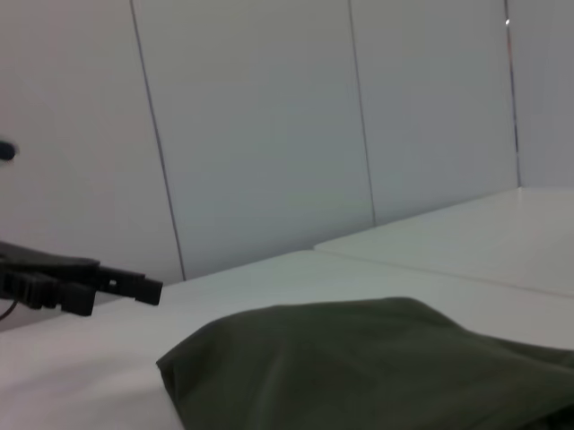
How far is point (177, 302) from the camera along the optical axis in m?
0.725

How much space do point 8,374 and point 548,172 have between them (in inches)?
42.16

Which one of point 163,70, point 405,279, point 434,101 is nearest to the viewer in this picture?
point 405,279

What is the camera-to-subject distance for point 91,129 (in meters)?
0.815

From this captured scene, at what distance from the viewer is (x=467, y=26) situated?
1.117m

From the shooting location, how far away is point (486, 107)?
1168 millimetres

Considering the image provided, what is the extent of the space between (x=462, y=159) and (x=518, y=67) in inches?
9.06

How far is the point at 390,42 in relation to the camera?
103.9cm

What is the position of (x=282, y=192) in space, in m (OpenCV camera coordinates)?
(-0.019, -0.043, 0.973)

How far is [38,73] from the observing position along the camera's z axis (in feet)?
2.536

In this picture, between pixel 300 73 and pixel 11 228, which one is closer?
pixel 11 228

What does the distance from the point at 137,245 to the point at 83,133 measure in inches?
7.42

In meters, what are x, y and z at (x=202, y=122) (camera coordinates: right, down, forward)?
(-0.148, -0.154, 0.892)

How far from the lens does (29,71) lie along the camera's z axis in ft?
2.515

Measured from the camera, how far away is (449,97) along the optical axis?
112.0cm

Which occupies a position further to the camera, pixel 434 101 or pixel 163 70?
pixel 434 101

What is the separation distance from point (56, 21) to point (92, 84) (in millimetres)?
97
